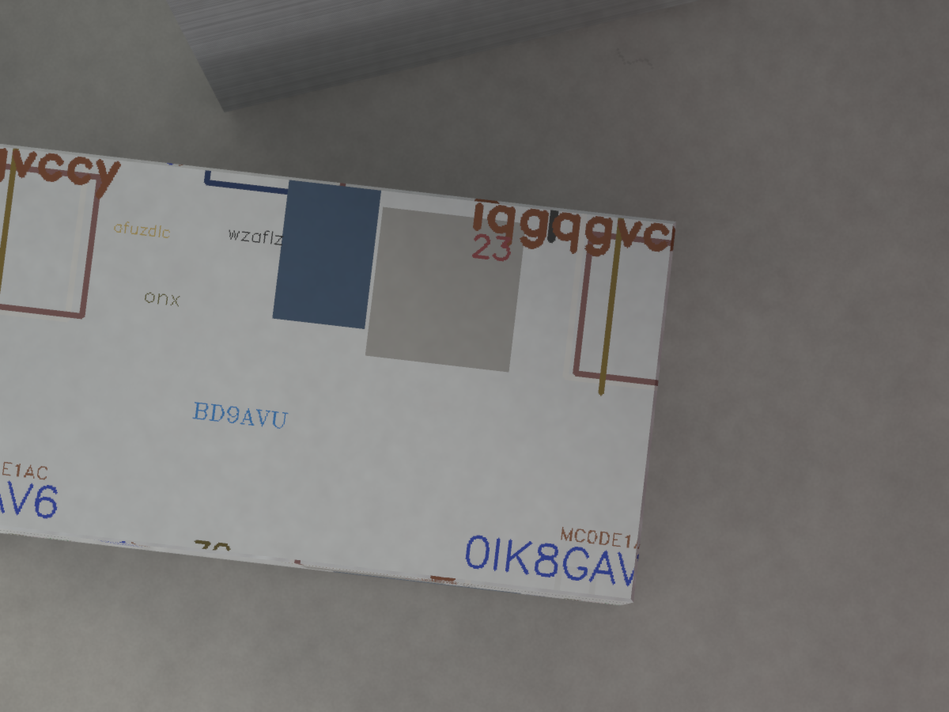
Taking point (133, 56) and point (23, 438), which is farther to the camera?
point (133, 56)

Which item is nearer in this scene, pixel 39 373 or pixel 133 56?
pixel 39 373

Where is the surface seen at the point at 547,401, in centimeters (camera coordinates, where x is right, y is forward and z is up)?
(1.8, 82.0, -1.1)

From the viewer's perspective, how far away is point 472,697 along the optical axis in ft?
2.97

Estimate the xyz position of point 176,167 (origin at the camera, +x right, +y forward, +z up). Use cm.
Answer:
(-7.4, 82.5, 4.7)

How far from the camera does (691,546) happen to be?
2.980ft

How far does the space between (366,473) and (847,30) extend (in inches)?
7.97

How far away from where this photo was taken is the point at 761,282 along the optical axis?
91.4 cm

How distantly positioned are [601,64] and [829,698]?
18.4cm

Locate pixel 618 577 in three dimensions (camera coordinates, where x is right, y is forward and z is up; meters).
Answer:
(0.035, 0.816, -0.054)

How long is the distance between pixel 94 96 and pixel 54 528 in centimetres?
15.2

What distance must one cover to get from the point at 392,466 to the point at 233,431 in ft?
0.13

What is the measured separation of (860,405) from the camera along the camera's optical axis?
35.87 inches

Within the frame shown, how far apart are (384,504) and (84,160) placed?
11.3 centimetres

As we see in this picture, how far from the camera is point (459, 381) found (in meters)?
0.82

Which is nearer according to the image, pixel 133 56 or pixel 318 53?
pixel 318 53

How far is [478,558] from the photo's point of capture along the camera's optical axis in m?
0.82

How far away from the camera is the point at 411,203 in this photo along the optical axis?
824 mm

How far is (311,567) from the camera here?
0.87 metres

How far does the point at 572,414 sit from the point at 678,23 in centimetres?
15.0

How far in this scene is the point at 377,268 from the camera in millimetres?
823
